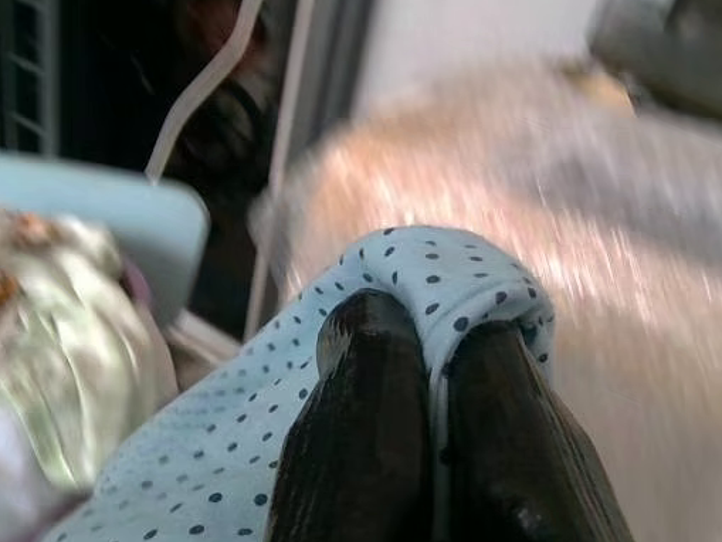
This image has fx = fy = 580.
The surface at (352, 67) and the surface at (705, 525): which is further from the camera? The surface at (352, 67)
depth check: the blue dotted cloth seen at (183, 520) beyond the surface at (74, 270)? No
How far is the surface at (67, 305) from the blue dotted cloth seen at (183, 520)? 42.5 centimeters
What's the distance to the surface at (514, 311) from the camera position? 7.8 centimeters
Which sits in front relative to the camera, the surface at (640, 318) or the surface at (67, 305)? The surface at (640, 318)
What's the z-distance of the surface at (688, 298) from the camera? 20.3 centimeters
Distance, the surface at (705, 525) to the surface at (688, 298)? 8.3 centimeters
